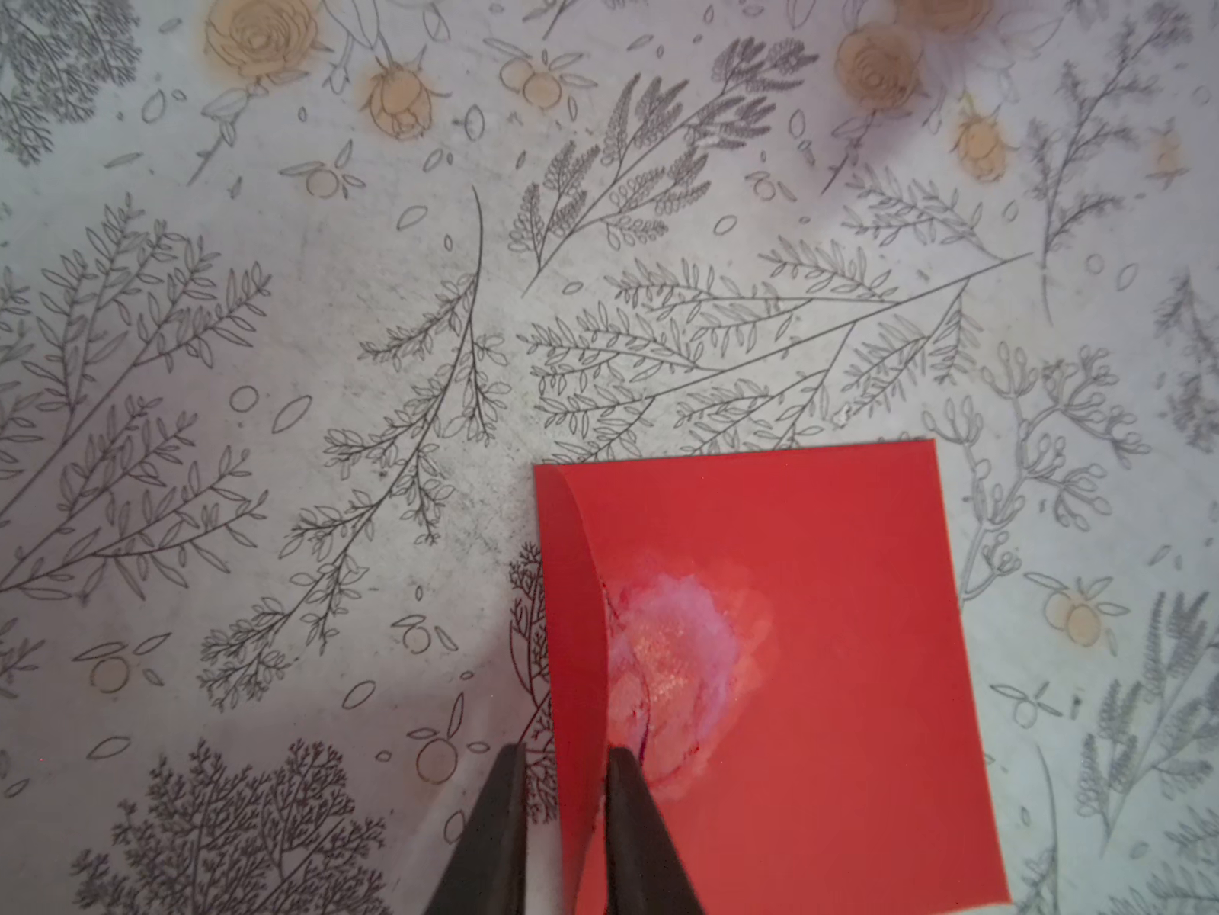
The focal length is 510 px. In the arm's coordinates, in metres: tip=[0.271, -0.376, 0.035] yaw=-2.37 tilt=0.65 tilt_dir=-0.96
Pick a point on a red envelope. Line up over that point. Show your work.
Red envelope: pixel (758, 630)
Where the gripper would land: (572, 736)
Gap right in the picture: about 0.044 m
Gap up in the picture: about 0.020 m
Picture right, in the arm's axes = (cos(yaw), sin(yaw)) = (cos(-2.37), sin(-2.37)) = (-0.717, -0.697)
Picture up, in the arm's axes = (-sin(yaw), cos(yaw)) = (0.697, -0.717)
Move = gap right * picture right + gap up * picture up = 0.044 * (-0.717, -0.697) + 0.020 * (0.697, -0.717) = (-0.018, -0.045) m
Goal = tip + move = (0.271, -0.376) + (-0.018, -0.045) = (0.253, -0.421) m
Length of the move = sqrt((-0.018)^2 + (-0.045)^2) = 0.048 m
Lined up before the move (within 0.02 m)? 0.048 >= 0.02, so no
